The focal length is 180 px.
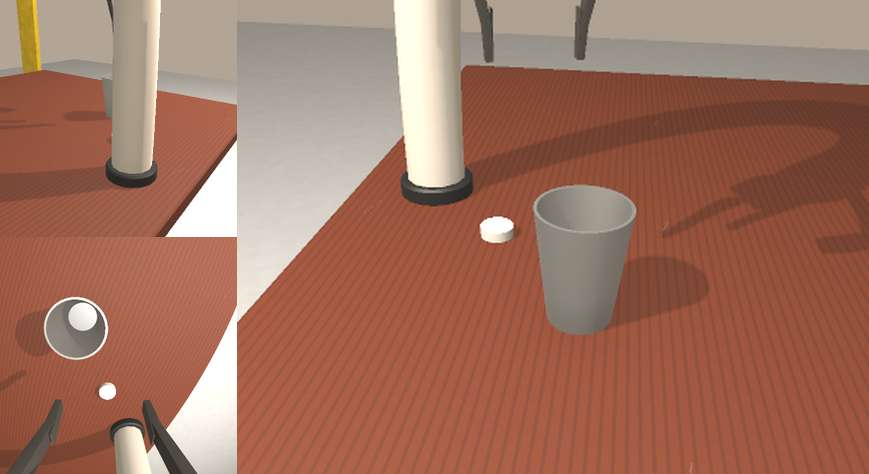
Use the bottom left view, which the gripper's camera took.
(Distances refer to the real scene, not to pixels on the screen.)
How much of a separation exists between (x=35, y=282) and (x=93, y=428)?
0.359 m

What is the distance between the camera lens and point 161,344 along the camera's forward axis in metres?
0.369

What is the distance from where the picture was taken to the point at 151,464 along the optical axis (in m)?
1.633

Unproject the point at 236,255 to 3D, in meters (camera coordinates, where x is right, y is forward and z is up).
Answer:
(0.266, 0.309, 0.224)

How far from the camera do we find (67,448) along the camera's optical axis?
17.94 inches

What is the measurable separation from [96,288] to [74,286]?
0.128ft

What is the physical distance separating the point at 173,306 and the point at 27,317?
0.285m

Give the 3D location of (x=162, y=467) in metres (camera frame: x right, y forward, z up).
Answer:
(0.496, 1.674, -1.183)

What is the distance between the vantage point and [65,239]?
0.278m

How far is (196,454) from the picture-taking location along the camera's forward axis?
165.8 cm

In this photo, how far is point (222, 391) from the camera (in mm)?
1370

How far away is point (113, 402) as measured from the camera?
409 millimetres

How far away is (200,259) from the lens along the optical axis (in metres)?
0.312

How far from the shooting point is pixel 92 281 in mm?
313

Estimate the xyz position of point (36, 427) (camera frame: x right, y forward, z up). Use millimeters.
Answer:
(-211, 420, -187)

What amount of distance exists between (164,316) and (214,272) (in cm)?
15.0

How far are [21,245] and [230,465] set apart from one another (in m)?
2.948
